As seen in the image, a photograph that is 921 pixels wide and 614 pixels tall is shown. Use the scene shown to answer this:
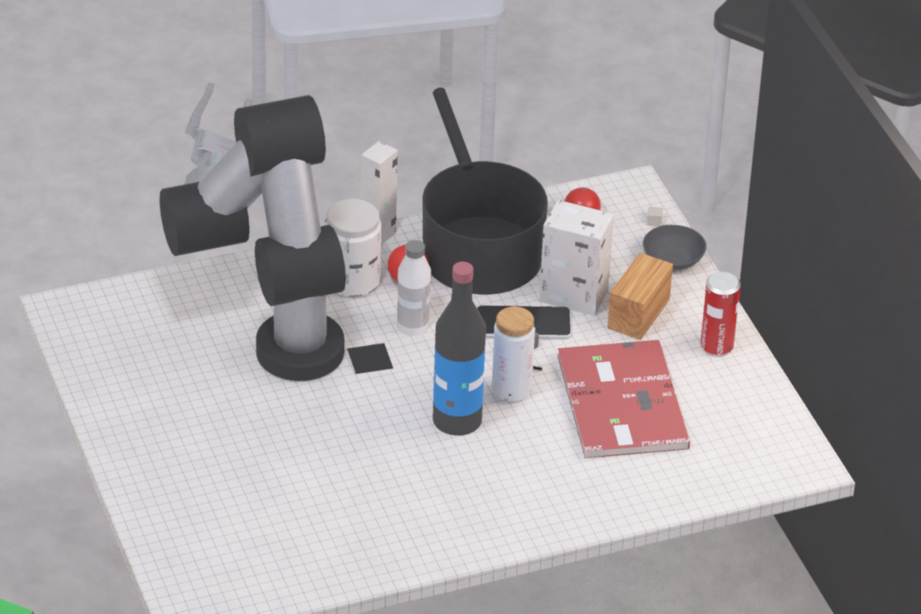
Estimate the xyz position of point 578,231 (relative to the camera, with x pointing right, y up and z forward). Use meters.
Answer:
(0.184, 0.117, 5.563)

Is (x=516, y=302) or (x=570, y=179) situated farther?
(x=570, y=179)

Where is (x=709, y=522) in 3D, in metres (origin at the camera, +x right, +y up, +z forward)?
(0.370, -0.320, 5.326)

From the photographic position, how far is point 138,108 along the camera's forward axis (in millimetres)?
7126

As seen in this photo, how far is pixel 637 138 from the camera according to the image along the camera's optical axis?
7.100m

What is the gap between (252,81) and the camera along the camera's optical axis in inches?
280.16

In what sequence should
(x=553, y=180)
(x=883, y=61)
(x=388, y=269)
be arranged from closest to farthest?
(x=388, y=269) → (x=883, y=61) → (x=553, y=180)

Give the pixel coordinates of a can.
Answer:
[719, 313]

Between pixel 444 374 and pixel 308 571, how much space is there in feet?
1.244

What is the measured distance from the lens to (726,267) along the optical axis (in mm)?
6806

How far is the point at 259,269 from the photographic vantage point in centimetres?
546.7

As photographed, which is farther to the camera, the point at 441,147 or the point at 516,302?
the point at 441,147

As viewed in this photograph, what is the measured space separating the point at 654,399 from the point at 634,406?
3.6 centimetres

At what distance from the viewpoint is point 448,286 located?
5698 mm

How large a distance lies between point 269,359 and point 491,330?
36.0 cm

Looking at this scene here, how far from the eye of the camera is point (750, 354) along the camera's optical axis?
559.7cm

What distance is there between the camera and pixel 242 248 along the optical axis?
6.808m

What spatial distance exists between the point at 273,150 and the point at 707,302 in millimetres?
721

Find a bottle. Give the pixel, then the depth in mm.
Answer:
(459,359), 5336 mm
